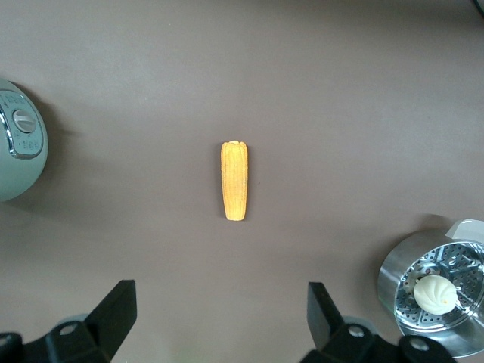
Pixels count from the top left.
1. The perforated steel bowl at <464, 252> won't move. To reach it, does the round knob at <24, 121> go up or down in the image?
down
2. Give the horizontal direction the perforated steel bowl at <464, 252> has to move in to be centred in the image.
left
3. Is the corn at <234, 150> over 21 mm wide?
yes
